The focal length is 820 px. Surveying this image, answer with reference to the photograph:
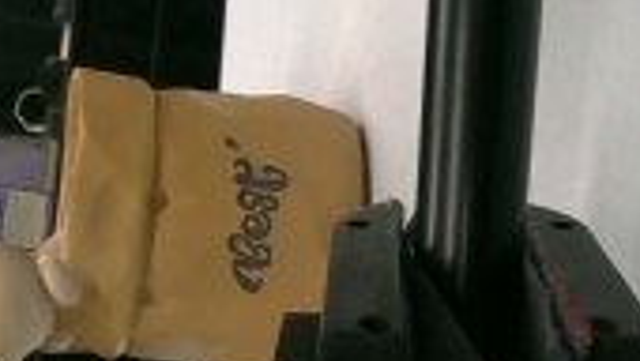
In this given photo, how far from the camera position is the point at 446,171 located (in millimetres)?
94

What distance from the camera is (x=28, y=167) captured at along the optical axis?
4.074 feet

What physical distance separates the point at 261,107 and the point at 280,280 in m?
0.048

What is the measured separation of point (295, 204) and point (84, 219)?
0.051 m

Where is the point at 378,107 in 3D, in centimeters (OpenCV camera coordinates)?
(1.6, -2.0, 22.6)

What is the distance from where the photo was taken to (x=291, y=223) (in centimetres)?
21.0

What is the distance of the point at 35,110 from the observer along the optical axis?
63.55 inches

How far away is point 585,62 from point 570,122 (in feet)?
0.034

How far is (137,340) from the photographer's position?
0.209 m

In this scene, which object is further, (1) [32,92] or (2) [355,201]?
(1) [32,92]

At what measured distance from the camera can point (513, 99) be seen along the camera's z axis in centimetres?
9.1

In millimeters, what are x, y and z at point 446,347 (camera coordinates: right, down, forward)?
(13, 18, 84)

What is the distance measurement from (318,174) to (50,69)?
114.7cm

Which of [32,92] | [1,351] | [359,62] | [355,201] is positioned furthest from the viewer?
[32,92]

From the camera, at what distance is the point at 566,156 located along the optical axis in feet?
0.461

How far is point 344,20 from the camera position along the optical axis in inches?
10.27

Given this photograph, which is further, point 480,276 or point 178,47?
point 178,47

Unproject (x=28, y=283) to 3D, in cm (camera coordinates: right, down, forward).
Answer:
(-6.7, 2.4, 19.2)

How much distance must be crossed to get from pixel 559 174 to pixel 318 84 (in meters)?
0.148

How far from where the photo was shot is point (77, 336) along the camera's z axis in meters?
0.203

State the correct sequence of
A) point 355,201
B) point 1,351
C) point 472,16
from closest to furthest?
point 472,16, point 1,351, point 355,201

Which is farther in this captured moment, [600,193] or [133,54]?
[133,54]

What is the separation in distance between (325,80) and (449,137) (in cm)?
18.4
